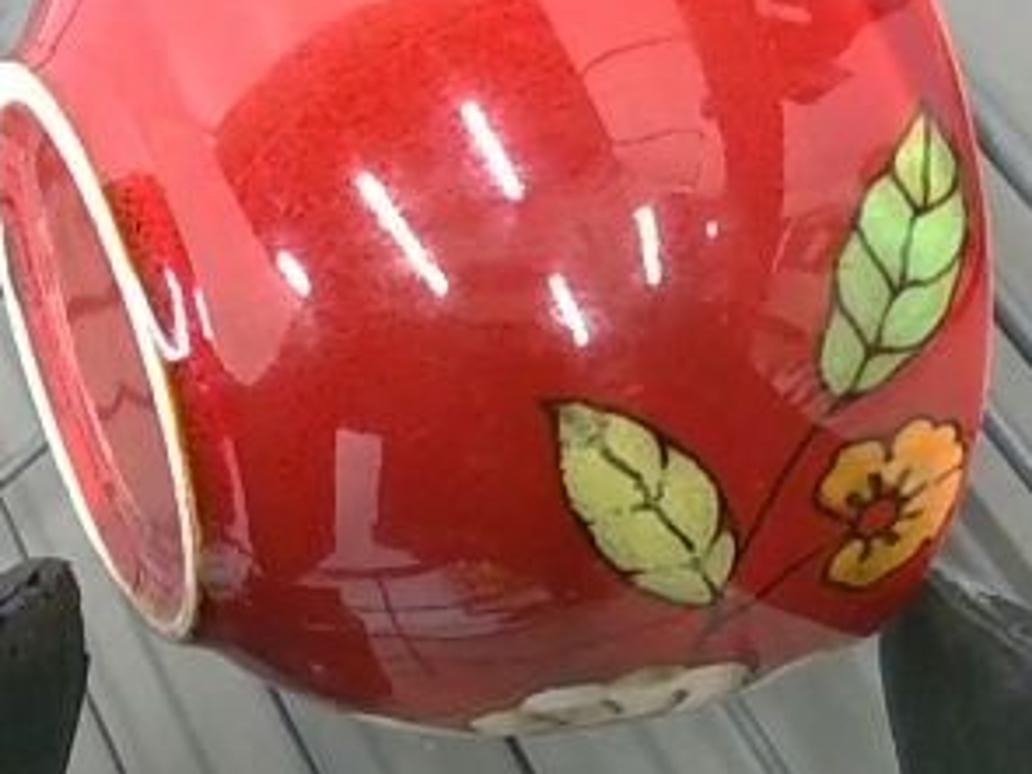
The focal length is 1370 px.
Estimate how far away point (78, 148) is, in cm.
10.6
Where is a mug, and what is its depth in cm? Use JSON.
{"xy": [484, 187], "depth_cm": 9.4}
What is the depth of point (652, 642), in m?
0.11
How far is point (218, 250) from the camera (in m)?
0.10
